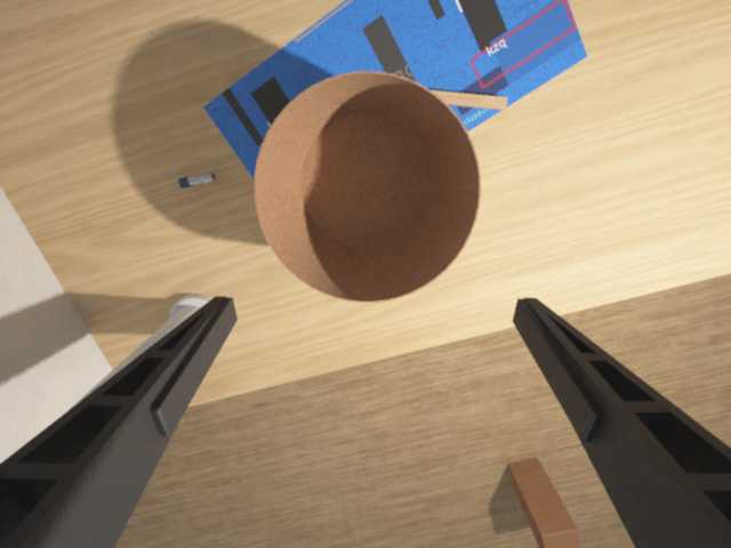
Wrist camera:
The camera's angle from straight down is 19°.
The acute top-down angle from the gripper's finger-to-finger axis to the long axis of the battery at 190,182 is 11°.
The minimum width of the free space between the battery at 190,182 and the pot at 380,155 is 118 mm.
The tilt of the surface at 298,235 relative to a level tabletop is 83°.
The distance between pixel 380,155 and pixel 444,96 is 114 mm.
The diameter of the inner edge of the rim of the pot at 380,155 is 232 mm.
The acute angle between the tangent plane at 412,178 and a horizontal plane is 0°.
